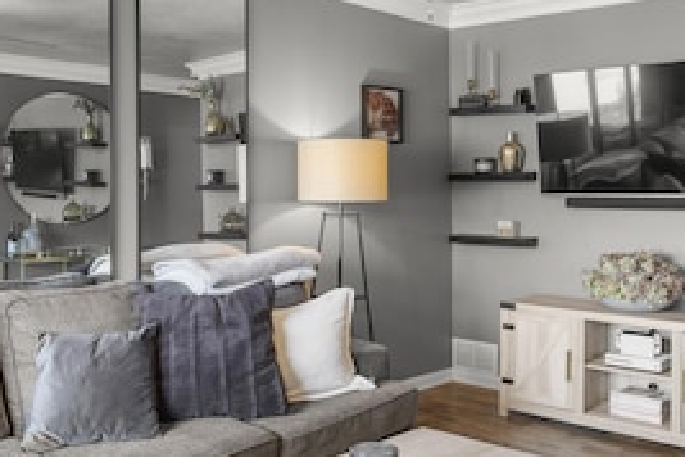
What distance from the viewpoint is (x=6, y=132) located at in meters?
3.40

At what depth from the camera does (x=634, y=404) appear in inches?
165

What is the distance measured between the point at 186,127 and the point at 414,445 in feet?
6.64

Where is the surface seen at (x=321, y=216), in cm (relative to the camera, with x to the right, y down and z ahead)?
(-10, -6, 467)

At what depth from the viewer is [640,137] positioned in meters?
4.49

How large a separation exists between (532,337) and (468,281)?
3.14 ft

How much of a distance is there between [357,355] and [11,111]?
5.50 feet

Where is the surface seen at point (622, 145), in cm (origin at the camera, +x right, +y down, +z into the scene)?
(154, -46, 456)

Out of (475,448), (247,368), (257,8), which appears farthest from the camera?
(257,8)

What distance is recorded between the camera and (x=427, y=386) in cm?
531

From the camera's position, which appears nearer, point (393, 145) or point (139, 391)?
point (139, 391)

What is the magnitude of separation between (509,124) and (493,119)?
0.38 ft

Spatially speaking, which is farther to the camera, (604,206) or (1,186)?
(604,206)

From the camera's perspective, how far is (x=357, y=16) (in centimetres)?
484

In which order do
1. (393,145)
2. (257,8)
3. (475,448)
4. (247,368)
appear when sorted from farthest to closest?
(393,145) → (257,8) → (247,368) → (475,448)

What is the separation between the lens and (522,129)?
5.20 metres

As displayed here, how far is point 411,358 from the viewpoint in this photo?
5.25m

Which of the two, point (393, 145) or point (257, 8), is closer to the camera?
point (257, 8)

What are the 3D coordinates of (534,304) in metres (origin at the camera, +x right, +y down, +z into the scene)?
(1.07, 0.42, 4.63)

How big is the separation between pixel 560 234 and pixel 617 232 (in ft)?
1.22

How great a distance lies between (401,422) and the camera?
342 centimetres

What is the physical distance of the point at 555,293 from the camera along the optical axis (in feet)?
16.4

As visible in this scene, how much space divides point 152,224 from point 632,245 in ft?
8.49
